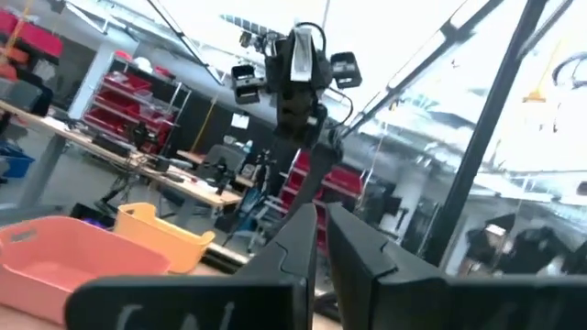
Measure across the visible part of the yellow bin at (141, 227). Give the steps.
Real size ≈ 19.5 cm
Edge pixels: (117, 217), (202, 256)
Size in the image = √((202 − 117)² + (256 − 217)²) = 94 px
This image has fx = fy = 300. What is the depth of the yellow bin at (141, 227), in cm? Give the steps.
Distance = focal length × real size ÷ size in the image = 300 × 19.5 ÷ 94 = 62.2 cm
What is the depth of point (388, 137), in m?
4.689
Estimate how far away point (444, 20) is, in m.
2.969
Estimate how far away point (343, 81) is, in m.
0.434
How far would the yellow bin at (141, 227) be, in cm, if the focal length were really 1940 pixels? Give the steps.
Distance = focal length × real size ÷ size in the image = 1940 × 19.5 ÷ 94 = 402.4 cm
